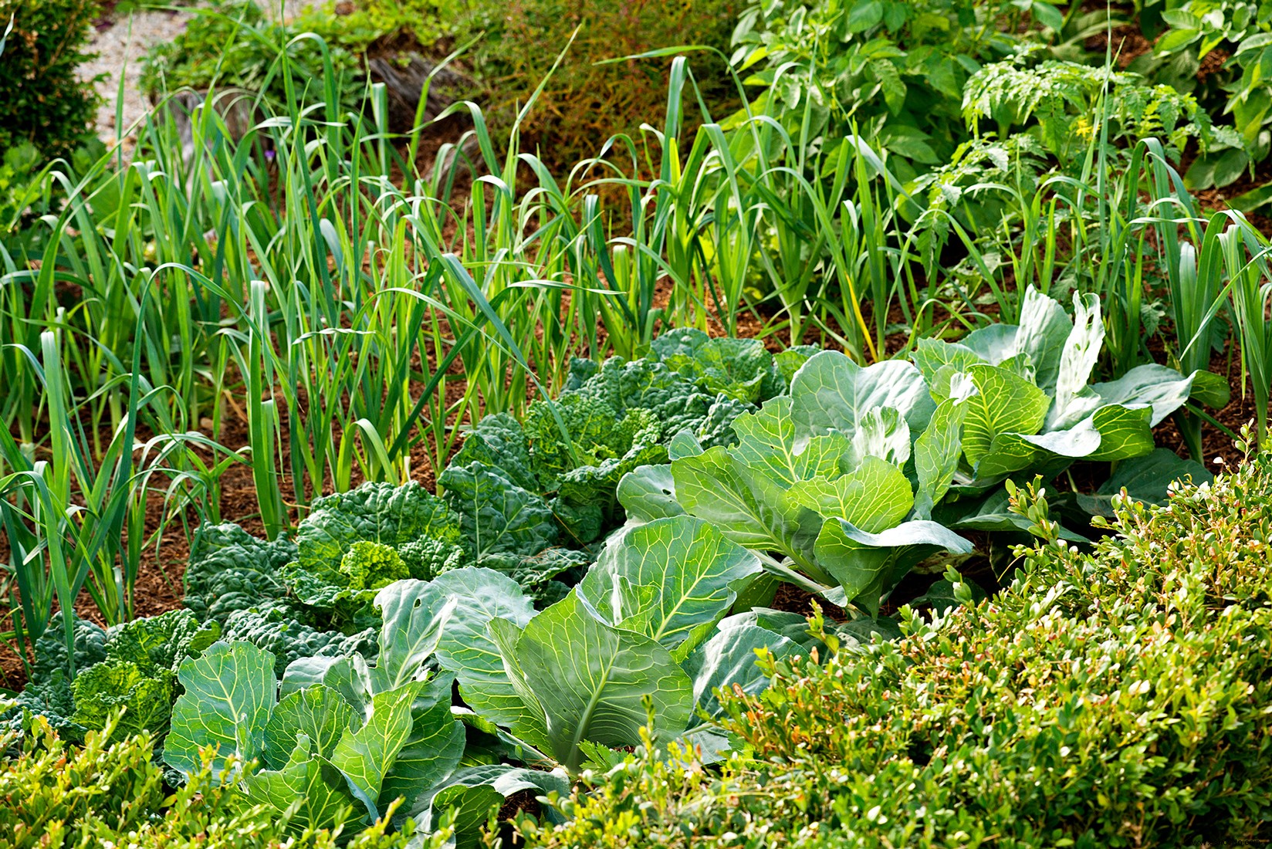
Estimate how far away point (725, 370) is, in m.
5.304
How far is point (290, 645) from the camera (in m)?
4.767
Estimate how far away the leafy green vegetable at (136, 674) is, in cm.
472.8
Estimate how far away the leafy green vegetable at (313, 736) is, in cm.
451.9
